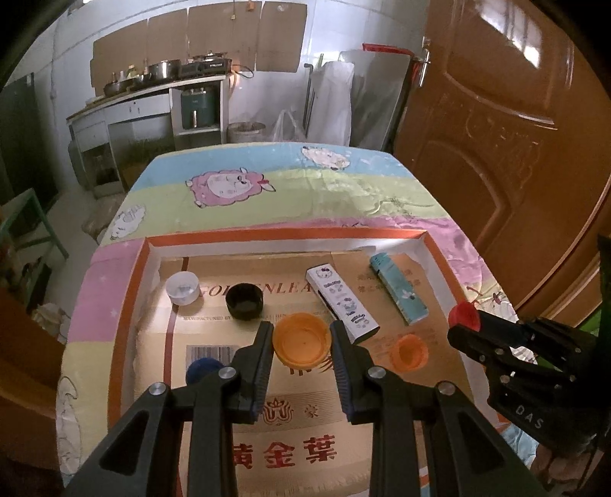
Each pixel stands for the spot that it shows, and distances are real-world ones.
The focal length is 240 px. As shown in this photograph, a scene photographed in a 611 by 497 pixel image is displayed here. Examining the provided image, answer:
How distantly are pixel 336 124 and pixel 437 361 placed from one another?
4.219 feet

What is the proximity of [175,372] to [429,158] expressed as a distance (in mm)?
929

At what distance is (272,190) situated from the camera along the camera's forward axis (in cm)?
31.0

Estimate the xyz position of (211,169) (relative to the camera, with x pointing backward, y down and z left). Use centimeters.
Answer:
(-34.3, -16.1, 15.0)

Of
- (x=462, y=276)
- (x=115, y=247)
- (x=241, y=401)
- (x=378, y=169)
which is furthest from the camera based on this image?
(x=378, y=169)

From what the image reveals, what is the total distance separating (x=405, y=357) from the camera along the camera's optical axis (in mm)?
165

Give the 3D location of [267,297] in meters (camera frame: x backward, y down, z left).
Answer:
(-0.195, 0.026, 0.030)

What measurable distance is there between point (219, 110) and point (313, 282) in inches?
60.55

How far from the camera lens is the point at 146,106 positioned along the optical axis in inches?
36.60

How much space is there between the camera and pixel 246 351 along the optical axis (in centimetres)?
9.0

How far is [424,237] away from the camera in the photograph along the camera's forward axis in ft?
0.788

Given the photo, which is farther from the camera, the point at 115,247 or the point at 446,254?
the point at 446,254

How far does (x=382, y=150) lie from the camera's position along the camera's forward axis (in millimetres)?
1066

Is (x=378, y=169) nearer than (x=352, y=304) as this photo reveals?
No

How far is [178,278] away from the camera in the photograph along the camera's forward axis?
0.183 m

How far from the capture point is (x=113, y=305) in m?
0.167

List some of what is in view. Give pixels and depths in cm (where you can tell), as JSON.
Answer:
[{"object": "black cap", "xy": [244, 301], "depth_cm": 18.4}, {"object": "small orange cap", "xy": [409, 352], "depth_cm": 16.5}, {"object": "clear cap", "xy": [182, 287]}, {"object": "brown door", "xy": [516, 153]}, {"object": "cartoon sheep cloth", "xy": [267, 184], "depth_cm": 32.0}, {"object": "large orange cap", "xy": [303, 337], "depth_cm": 11.4}]

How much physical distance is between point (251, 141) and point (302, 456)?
166.3 cm
